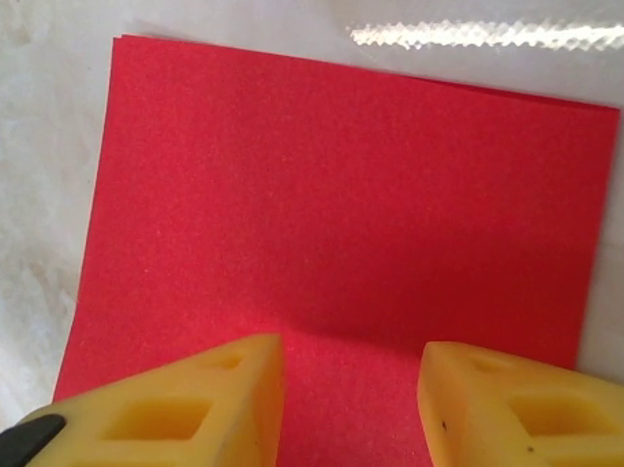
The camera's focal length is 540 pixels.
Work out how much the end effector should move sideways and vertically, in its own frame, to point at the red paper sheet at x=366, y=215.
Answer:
Right by 0.001 m, up by 0.026 m.
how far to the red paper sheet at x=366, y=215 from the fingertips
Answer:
0.026 m.
